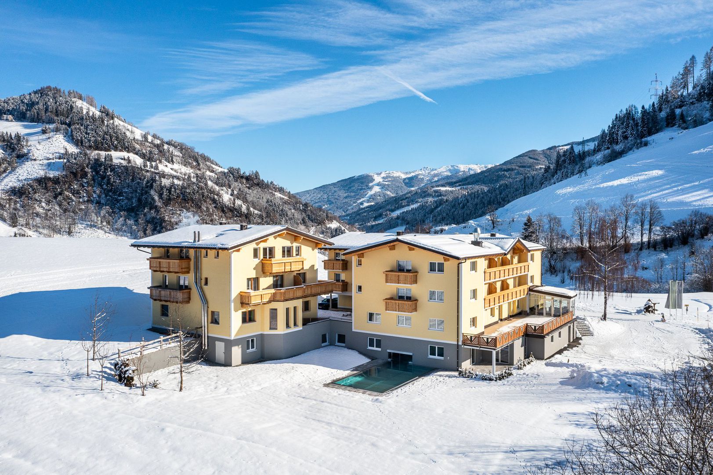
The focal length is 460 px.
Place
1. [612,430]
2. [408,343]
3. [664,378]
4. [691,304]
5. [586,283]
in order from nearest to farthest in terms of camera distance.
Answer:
[612,430], [664,378], [408,343], [691,304], [586,283]

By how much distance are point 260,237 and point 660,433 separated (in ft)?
89.7

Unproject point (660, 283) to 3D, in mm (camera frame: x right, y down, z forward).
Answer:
(51385, 7834, 77125)

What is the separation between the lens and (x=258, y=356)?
112 feet

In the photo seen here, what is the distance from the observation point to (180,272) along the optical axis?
111 ft

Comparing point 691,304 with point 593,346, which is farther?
point 691,304

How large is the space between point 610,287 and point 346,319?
168ft

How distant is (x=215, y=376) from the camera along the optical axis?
29.5 meters

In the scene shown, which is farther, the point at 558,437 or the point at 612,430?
the point at 558,437

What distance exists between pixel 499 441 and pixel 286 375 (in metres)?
15.1

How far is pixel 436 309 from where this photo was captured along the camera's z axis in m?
33.4

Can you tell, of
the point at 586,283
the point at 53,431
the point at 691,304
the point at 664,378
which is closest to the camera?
the point at 53,431

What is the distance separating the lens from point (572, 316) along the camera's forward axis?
139 feet

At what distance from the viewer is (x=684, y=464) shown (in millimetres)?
9844

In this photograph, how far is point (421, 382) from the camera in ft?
97.9

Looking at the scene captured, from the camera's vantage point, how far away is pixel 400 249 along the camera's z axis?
35.0 metres

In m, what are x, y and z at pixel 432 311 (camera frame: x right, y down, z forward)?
(5.55, 5.41, 33.53)

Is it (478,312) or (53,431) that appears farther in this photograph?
(478,312)

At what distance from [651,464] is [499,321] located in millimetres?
31137

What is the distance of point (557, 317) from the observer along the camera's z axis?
3931 centimetres

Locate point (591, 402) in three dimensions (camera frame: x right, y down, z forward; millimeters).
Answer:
(12894, 9050, 25031)

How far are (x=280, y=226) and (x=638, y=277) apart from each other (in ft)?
225

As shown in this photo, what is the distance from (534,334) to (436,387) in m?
11.6
